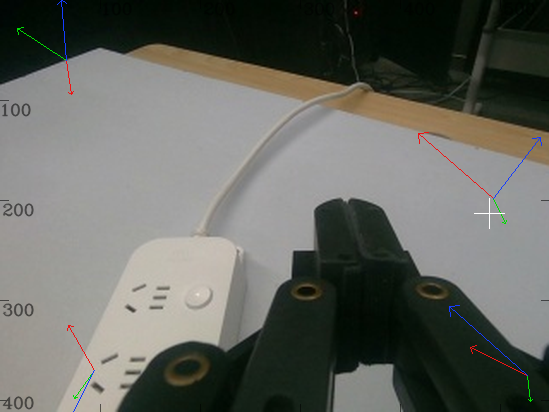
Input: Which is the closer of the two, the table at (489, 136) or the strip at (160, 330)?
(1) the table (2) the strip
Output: 2
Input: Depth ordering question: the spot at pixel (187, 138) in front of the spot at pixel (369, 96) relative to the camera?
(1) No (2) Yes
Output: 2
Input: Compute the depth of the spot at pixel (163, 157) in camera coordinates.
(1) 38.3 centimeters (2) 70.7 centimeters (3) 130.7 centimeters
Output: 1
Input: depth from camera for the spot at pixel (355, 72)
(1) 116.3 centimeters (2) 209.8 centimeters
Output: 2
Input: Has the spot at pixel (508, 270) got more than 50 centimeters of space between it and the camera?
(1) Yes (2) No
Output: 2
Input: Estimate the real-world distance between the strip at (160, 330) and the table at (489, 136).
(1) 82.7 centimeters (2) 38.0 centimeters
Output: 2
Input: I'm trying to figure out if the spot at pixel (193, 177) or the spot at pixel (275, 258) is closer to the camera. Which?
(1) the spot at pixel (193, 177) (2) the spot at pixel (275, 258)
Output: 2
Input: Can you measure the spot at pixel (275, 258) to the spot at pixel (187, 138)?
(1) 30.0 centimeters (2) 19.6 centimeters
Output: 2
